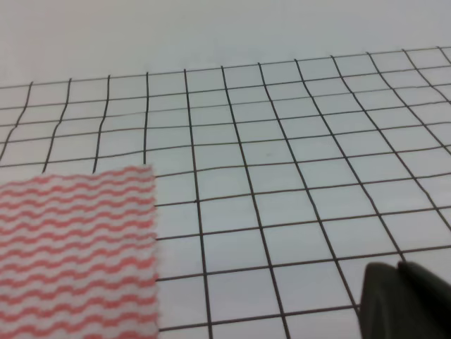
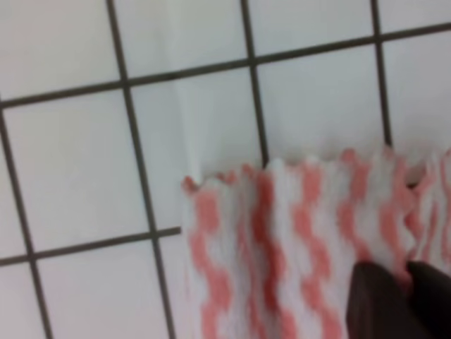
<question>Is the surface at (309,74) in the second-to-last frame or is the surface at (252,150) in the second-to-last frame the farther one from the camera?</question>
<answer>The surface at (309,74) in the second-to-last frame</answer>
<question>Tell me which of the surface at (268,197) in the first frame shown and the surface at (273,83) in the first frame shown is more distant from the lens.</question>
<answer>The surface at (273,83) in the first frame shown</answer>
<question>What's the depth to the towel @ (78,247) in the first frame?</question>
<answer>~32.8 cm</answer>
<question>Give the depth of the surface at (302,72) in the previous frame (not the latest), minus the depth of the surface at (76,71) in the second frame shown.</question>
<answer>41.2 cm</answer>
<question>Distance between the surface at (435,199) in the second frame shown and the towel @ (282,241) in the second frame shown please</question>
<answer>~5.1 cm</answer>
